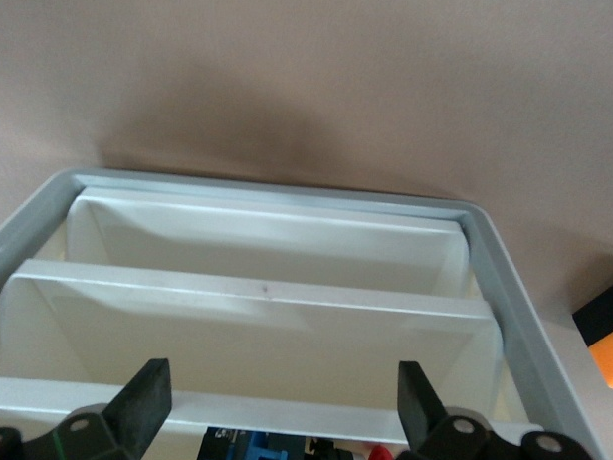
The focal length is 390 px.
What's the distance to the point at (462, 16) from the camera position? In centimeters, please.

18.9cm.

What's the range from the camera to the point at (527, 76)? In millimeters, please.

204mm.

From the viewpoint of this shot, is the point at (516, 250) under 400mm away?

Yes.

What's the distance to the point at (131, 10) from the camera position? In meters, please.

0.201m.

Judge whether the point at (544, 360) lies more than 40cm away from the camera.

No.

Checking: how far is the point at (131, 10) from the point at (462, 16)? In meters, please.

0.168m.

